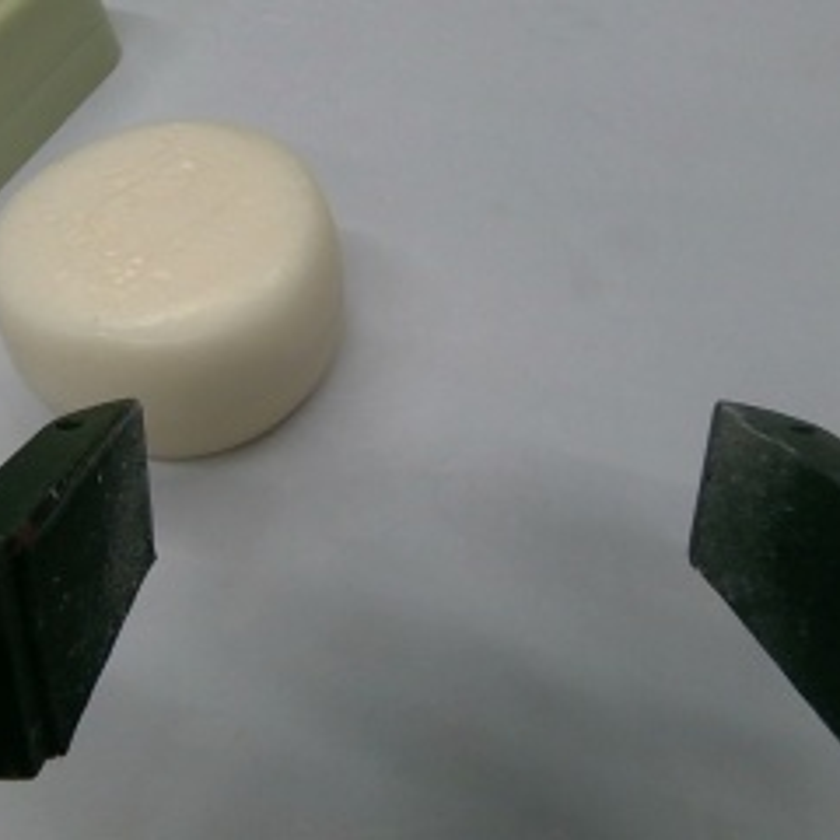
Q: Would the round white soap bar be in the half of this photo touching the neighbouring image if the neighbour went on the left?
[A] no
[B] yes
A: [B]
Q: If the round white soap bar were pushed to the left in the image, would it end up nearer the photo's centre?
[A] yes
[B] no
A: [B]
